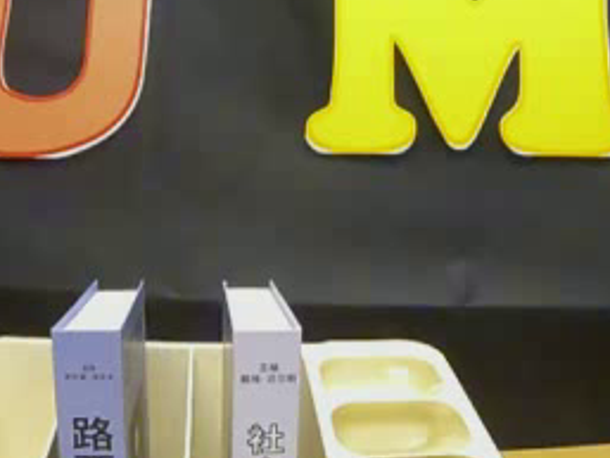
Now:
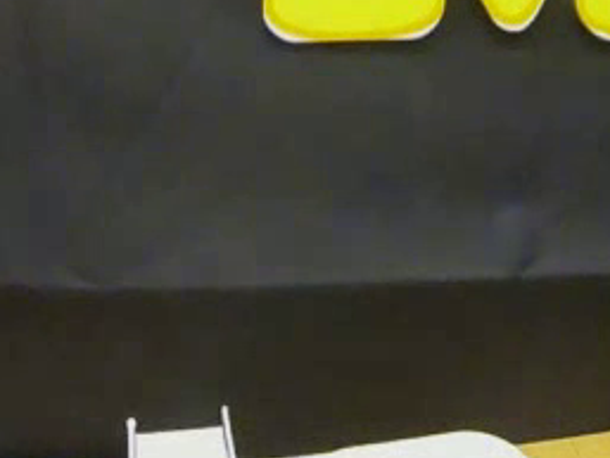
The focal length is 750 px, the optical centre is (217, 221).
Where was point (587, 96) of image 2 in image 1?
[511, 189]
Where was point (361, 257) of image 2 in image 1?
[357, 289]
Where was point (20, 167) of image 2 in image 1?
[143, 217]
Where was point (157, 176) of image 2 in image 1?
[231, 229]
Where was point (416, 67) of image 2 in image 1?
[399, 168]
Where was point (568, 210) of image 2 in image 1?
[497, 263]
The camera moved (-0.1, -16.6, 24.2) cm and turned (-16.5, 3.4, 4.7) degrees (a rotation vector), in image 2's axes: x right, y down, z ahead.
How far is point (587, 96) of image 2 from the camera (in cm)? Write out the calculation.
Match in image 1: (511, 189)
Lens distortion: too large to triangulate
Estimated depth ≈ 42.3 cm
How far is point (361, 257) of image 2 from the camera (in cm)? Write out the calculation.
Match in image 1: (357, 289)
Lens distortion: too large to triangulate
Estimated depth ≈ 46.2 cm
